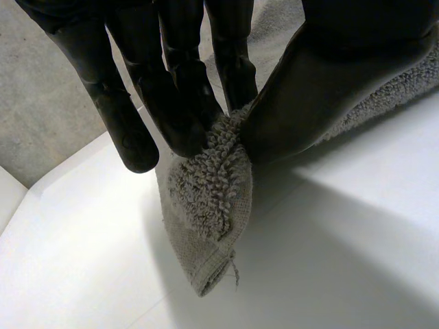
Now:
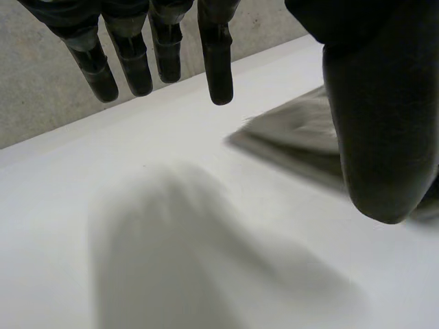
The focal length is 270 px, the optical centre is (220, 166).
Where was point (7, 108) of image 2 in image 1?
[73, 114]
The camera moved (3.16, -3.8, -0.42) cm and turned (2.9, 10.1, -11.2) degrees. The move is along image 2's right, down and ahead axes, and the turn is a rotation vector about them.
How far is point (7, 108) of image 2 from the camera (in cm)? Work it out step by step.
Same point in image 1: (73, 114)
Lens distortion: small
With the camera's turn undone = (73, 114) rotated by (-2.9, -10.1, 11.2) degrees = (20, 87)
Disparity in y = 87 - 108 = -21 px
Pixels from centre = 87 - 166 = -79 px
Depth = (focal length · move down - pixels from centre · move ahead) / disparity = (270 · (-3.8) - (-79) · (-0.42)) / (-21) = (-1026 - 33.18) / (-21) = -1059.18 / (-21) = 50.4 cm
